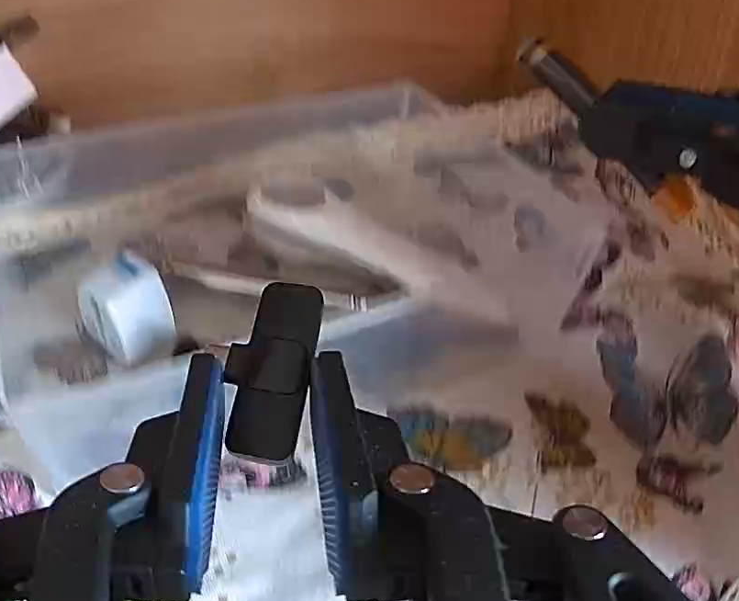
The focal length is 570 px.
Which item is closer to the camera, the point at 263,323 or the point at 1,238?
the point at 263,323

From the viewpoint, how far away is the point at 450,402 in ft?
0.845

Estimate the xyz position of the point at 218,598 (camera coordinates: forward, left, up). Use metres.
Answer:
(0.175, 0.048, -0.107)

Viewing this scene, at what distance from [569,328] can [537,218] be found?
70mm

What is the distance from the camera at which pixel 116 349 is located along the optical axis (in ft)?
0.749

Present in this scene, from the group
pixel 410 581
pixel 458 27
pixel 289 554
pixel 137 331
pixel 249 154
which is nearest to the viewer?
pixel 410 581

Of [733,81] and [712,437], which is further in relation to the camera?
[733,81]

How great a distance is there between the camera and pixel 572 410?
10.42 inches

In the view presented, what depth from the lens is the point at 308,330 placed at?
0.131 metres

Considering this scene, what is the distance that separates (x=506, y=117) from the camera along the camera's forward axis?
17.79 inches

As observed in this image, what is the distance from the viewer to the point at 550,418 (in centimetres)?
25.9

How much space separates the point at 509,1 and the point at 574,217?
0.332 m

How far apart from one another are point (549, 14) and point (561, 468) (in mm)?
395

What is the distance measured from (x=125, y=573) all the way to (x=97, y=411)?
0.098 metres

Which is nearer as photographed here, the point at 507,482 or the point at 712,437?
the point at 507,482

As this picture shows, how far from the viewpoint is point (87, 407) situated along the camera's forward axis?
14.6 cm

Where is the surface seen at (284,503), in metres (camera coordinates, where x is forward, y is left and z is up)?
(0.207, 0.030, -0.079)

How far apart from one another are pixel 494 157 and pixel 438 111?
50mm

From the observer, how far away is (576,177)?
0.431 m

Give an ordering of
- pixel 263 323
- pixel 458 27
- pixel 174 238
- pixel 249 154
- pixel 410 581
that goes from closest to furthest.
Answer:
1. pixel 410 581
2. pixel 263 323
3. pixel 174 238
4. pixel 249 154
5. pixel 458 27

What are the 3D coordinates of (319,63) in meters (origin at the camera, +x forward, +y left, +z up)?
(0.418, 0.036, 0.187)

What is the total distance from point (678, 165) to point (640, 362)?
0.585 ft

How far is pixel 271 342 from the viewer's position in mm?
126
